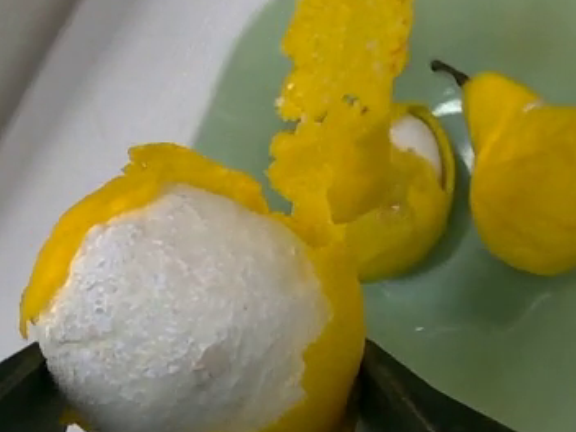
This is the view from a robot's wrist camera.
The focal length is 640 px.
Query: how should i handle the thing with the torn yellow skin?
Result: grip it gently around its sides so the loose skin doesn't tear off any more.
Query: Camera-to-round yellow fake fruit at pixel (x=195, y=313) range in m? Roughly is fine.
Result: 0.11 m.
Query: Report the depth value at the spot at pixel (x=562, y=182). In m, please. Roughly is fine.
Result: 0.24 m.
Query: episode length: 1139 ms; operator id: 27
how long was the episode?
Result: 1139 ms
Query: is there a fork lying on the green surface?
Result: no, there's no fork in view.
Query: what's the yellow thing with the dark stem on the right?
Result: it looks like a pear, possibly a fake one.
